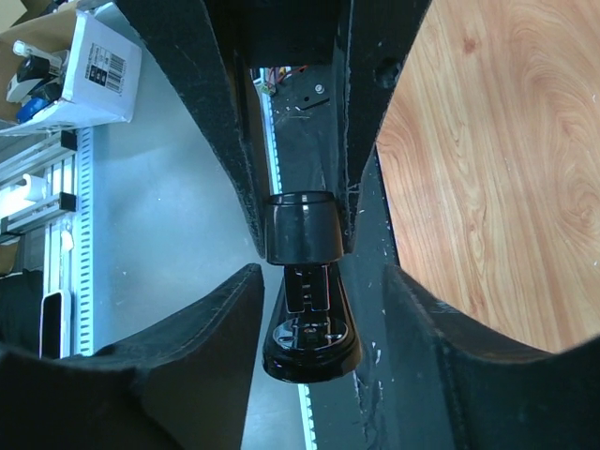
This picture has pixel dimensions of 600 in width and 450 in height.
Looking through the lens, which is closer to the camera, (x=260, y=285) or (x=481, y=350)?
(x=481, y=350)

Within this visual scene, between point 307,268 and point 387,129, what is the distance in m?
0.322

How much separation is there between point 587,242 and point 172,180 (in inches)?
19.55

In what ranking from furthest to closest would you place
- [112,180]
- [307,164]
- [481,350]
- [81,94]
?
[112,180]
[81,94]
[307,164]
[481,350]

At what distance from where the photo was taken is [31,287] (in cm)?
73.7

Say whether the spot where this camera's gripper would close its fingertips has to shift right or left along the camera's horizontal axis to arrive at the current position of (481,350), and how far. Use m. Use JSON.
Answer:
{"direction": "right", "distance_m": 0.029}

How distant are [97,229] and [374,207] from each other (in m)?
0.453

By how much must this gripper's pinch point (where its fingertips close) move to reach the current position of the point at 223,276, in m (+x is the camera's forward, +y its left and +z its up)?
(0.353, 0.096, -0.046)

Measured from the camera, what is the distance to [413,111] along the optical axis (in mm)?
414

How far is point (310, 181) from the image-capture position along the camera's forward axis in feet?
1.497

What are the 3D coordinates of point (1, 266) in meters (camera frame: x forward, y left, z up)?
(2.105, 1.503, -0.210)

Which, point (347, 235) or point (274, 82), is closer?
point (347, 235)

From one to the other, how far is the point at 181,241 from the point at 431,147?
0.343 metres

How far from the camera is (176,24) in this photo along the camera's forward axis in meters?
0.097

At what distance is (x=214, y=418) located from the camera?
8.2 centimetres

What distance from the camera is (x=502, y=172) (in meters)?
0.360

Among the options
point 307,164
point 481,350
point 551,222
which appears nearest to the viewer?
point 481,350

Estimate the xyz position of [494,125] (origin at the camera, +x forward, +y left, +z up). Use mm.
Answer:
(371, -186, 95)

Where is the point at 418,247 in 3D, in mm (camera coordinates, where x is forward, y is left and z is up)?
(389, -117, -22)

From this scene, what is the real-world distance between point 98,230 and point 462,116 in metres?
0.549

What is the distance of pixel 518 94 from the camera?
0.363 m

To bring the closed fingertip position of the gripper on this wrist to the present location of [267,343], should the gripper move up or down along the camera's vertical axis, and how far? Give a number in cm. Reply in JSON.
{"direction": "down", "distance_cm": 2.6}

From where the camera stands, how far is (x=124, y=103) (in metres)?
0.625

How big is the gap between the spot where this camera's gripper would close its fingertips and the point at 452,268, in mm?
262

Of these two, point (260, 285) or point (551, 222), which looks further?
point (551, 222)

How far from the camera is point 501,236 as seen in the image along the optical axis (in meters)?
0.352

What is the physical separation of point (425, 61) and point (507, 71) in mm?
84
